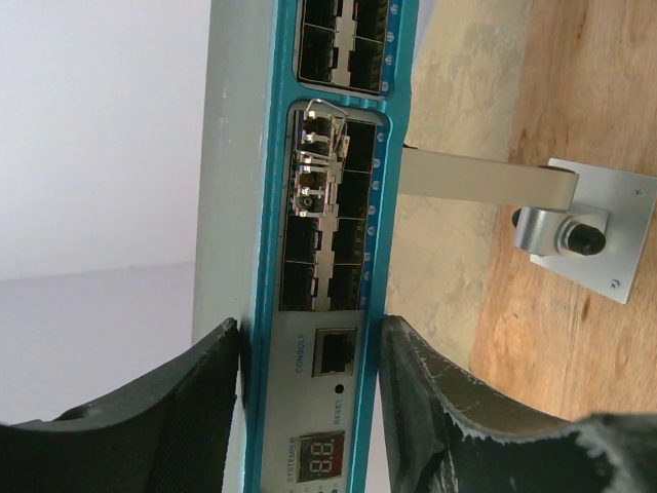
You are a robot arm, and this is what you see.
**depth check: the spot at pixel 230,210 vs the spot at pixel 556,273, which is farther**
The spot at pixel 556,273.

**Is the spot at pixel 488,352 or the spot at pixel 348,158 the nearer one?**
The spot at pixel 348,158.

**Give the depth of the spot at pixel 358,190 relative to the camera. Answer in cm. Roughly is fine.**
13 cm.

